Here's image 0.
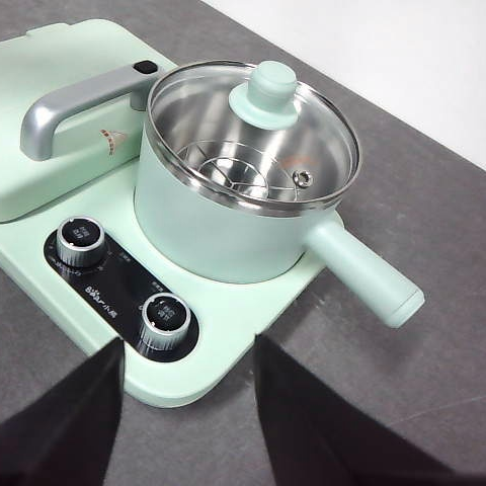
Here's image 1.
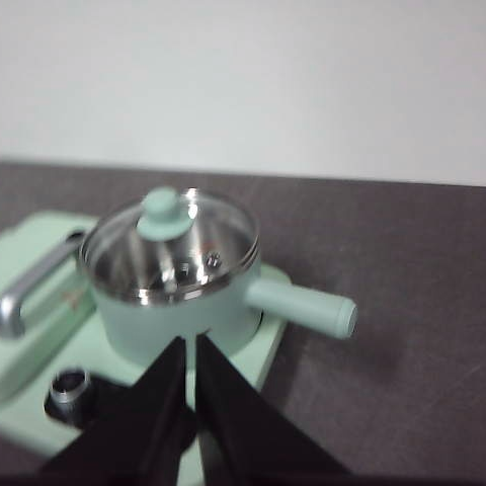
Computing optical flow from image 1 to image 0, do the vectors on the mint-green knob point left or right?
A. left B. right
B.
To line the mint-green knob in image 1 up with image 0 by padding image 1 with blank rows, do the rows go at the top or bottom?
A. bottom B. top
A.
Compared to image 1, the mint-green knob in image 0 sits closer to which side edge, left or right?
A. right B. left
A.
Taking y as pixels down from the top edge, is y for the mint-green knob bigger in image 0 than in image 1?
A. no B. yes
A.
